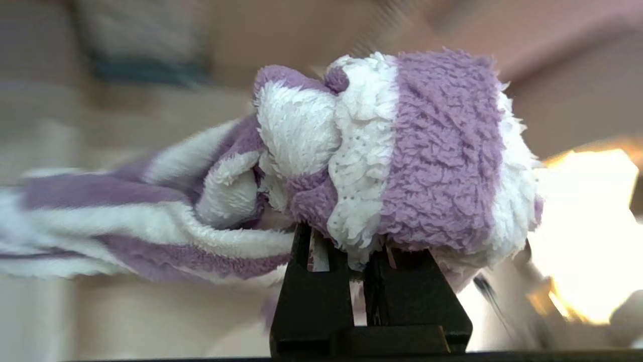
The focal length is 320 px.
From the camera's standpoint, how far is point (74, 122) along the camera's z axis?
11.33 inches

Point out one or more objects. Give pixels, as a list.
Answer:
- towel [402,151]

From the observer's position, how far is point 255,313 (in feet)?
1.129
